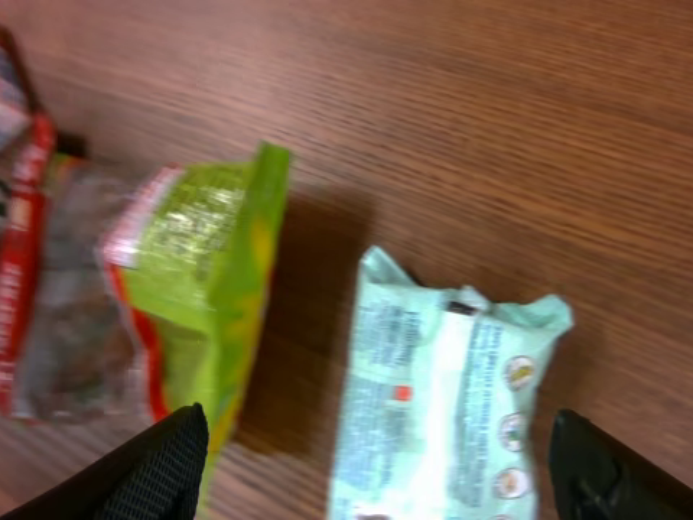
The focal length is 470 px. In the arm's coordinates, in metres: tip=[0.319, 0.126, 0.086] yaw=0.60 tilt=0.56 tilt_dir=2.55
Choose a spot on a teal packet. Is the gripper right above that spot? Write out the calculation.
Teal packet: pixel (449, 351)
Spot straight below the gripper: (422, 377)
Gap right in the picture ~ 0.010 m
Gap up in the picture ~ 0.009 m
Picture right, in the arm's axes = (cos(yaw), sin(yaw)) = (cos(0.60), sin(0.60)) = (0.825, 0.565)
Picture up, in the arm's axes = (-sin(yaw), cos(yaw)) = (-0.565, 0.825)
Move = gap right * picture right + gap up * picture up = 0.010 * (0.825, 0.565) + 0.009 * (-0.565, 0.825) = (0.003, 0.013) m
Goal = tip + move = (0.319, 0.126) + (0.003, 0.013) = (0.322, 0.139) m
Distance to move = sqrt(0.003**2 + 0.013**2) = 0.013 m
Lined up (within 0.02 m)? 0.013 < 0.02, so yes
